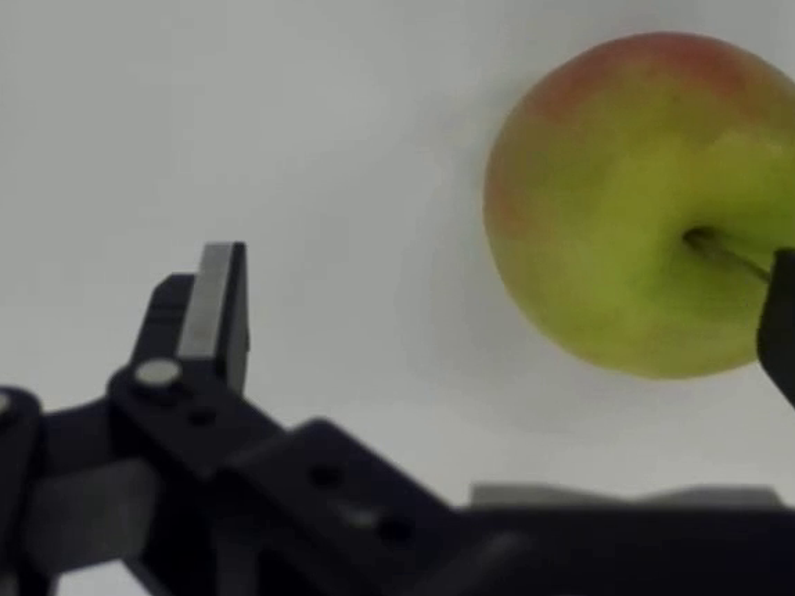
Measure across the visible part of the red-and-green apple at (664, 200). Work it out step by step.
Real size: about 6.5 cm
Edges: (541, 330), (785, 75)
Apparent size = sqrt((785 - 541)^2 + (330 - 75)^2) = 353 px
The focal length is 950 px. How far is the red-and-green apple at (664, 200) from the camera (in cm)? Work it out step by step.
Distance = focal length * real size / apparent size = 950 * 6.5 / 353 = 17.5 cm
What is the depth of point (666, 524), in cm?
8.6
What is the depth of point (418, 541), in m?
0.08
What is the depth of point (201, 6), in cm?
22.0
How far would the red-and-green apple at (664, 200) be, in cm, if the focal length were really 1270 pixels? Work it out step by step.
Distance = focal length * real size / apparent size = 1270 * 6.5 / 353 = 23.4 cm
